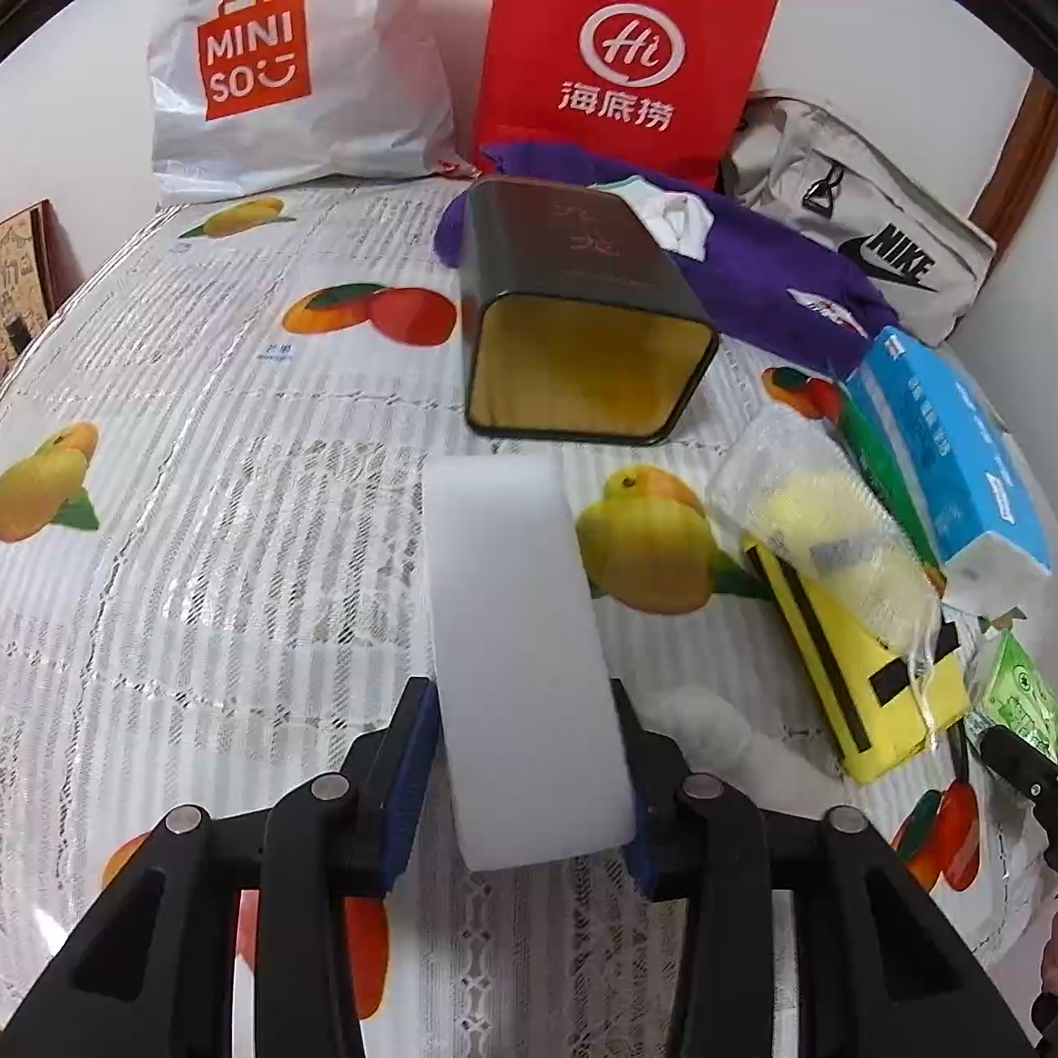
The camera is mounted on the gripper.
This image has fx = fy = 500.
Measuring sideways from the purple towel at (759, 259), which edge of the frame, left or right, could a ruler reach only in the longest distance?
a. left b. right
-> a. left
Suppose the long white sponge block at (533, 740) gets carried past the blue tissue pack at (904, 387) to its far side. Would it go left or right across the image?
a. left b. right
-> b. right
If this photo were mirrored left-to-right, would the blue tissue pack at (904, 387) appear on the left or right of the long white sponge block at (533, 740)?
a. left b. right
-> a. left
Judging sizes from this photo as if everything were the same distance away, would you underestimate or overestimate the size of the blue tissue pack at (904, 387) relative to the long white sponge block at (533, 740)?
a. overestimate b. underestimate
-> b. underestimate
